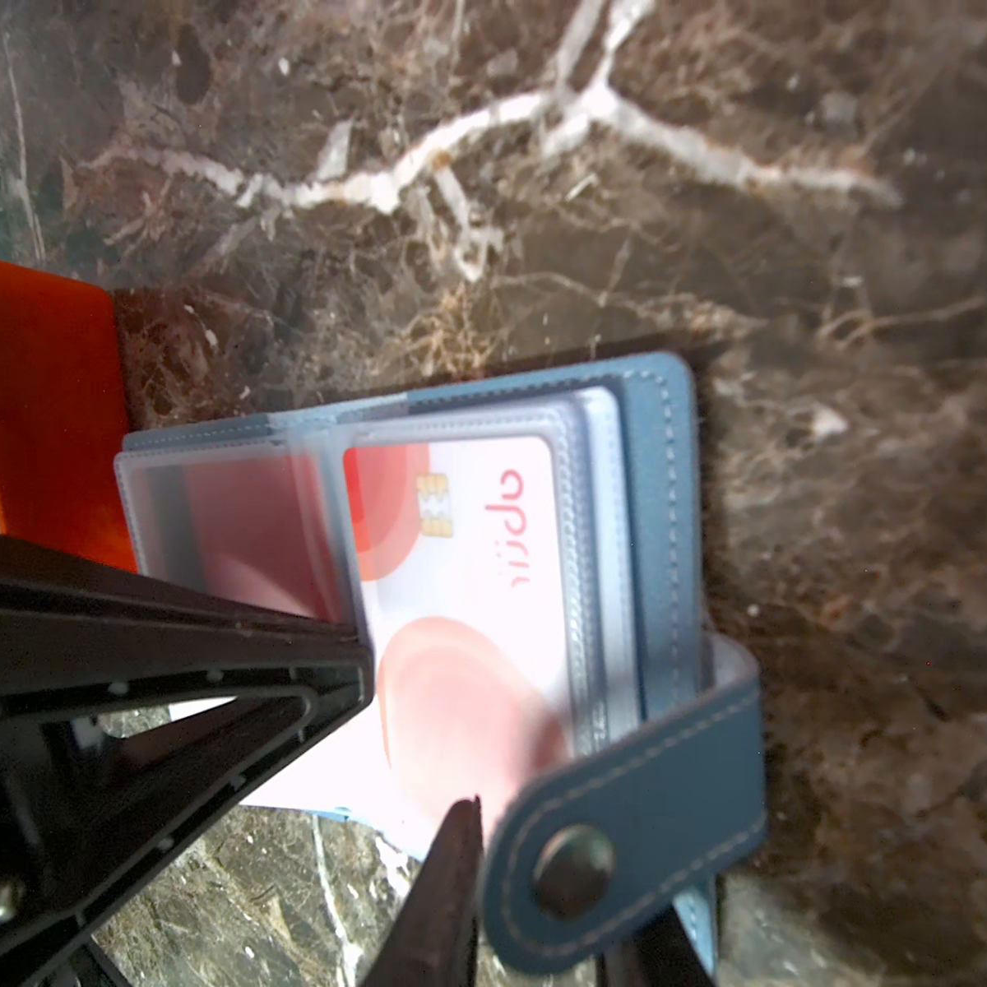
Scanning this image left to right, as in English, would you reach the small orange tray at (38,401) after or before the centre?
Before
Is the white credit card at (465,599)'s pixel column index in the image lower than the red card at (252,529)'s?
No
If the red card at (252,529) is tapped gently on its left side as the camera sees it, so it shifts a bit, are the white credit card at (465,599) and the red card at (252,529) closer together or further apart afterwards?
Closer together
